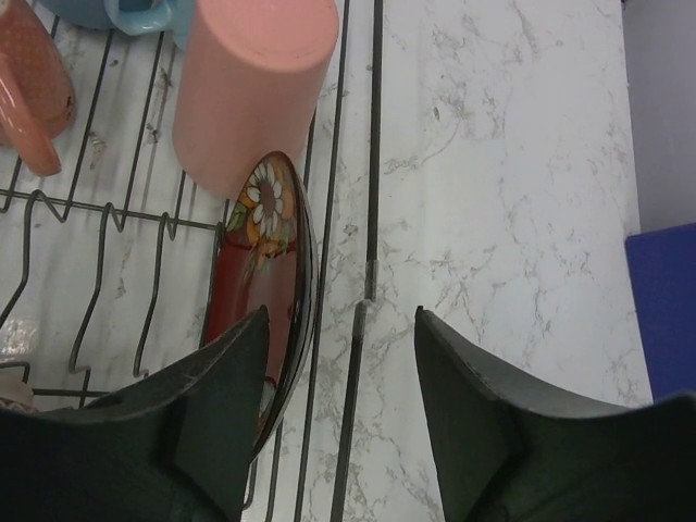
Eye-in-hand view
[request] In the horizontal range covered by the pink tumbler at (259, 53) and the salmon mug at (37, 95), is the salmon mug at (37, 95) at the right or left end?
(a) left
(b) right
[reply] a
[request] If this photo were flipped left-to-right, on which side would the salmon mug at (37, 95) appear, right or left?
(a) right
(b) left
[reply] a
